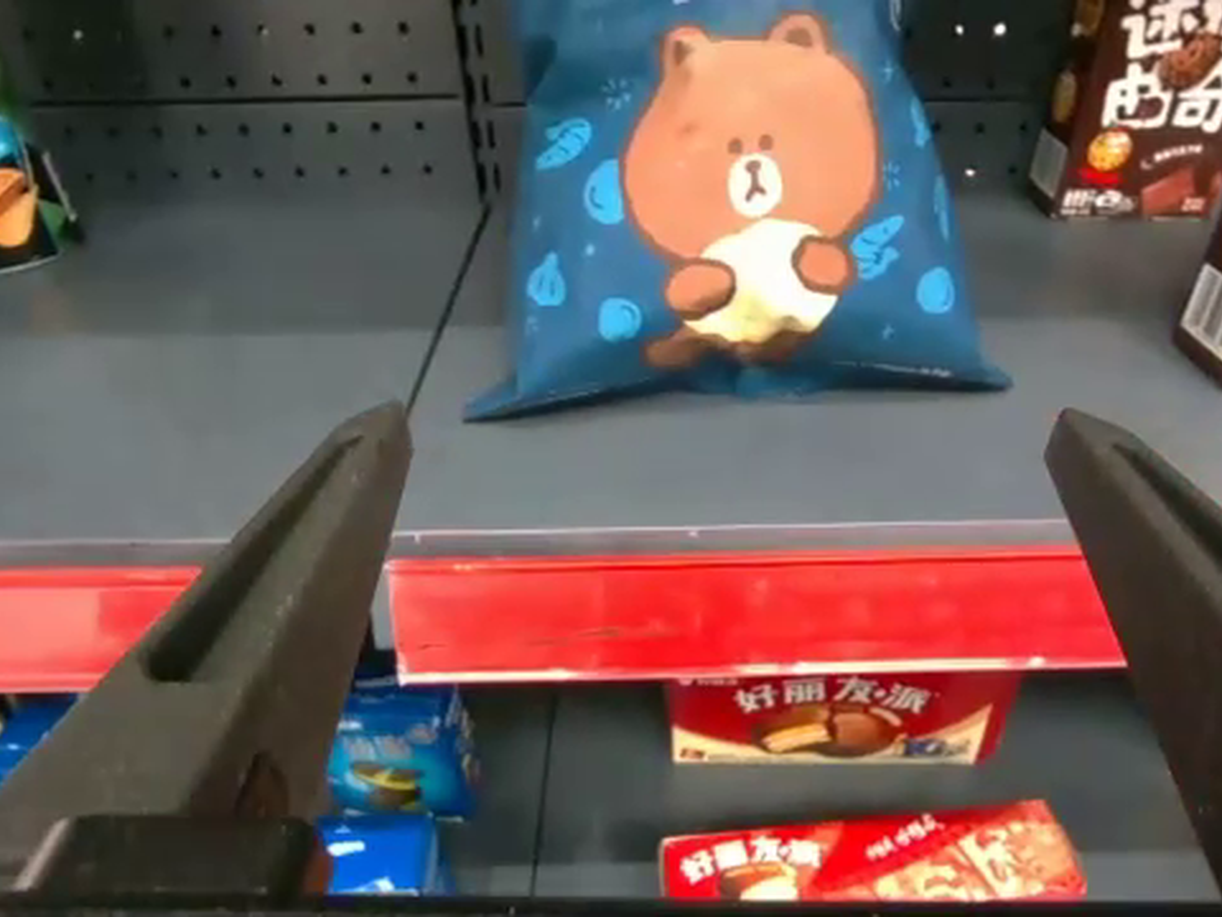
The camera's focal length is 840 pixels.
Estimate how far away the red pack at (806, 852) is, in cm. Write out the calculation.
Real size ≈ 23.9 cm
Endpoints: (660, 852), (1073, 852)
Size in pixels = 1073 - 660 = 413 px
Distance = focal length * real size / size in pixels = 840 * 23.9 / 413 = 48.6 cm
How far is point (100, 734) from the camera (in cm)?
7.0
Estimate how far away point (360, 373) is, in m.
0.338
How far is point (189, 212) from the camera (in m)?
0.458
